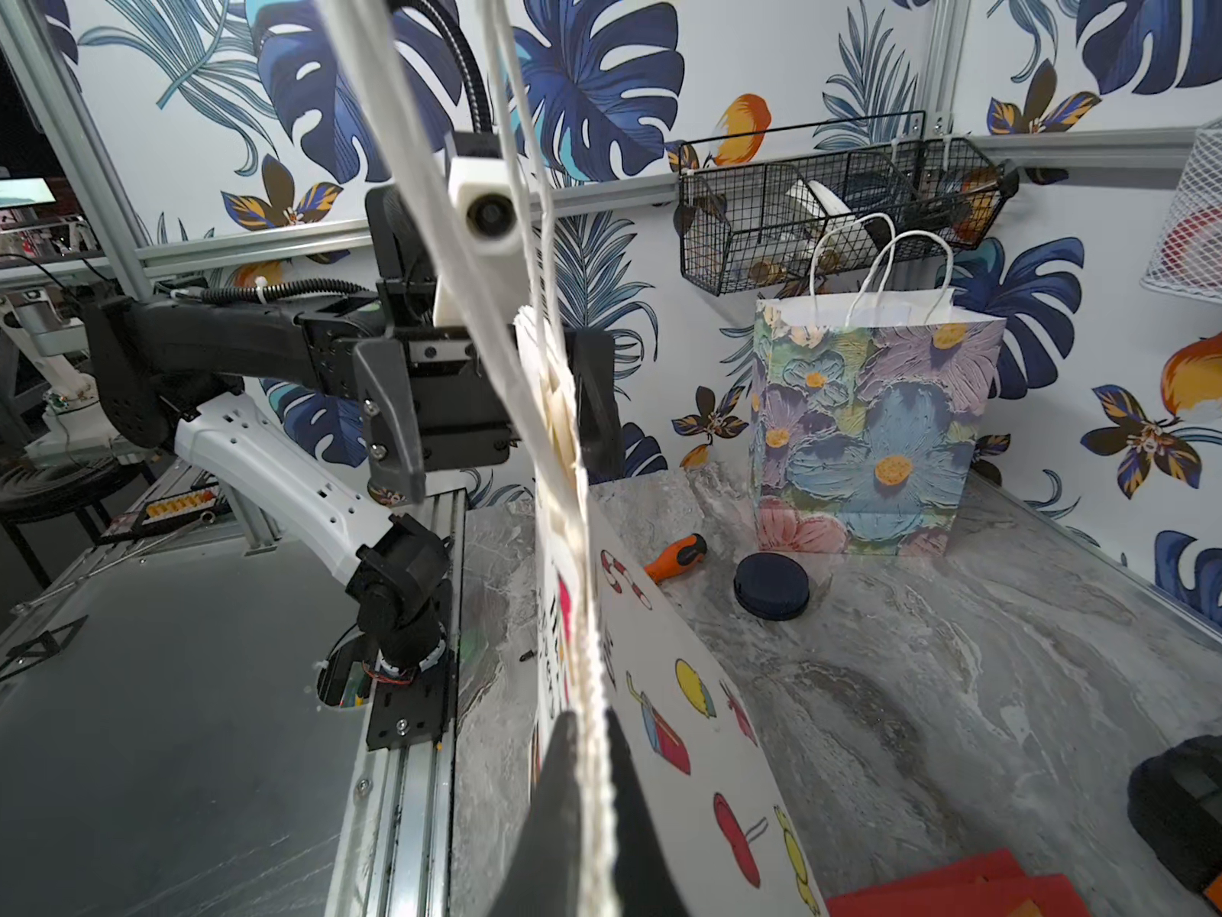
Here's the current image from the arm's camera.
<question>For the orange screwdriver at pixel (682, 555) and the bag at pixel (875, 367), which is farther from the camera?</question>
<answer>orange screwdriver</answer>
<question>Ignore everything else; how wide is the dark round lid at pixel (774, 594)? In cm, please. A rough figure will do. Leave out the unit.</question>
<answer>8</answer>
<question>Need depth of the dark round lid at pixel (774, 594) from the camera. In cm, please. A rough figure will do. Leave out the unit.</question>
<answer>57</answer>
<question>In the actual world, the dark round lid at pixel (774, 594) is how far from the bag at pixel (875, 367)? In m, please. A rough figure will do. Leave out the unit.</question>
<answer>0.25</answer>
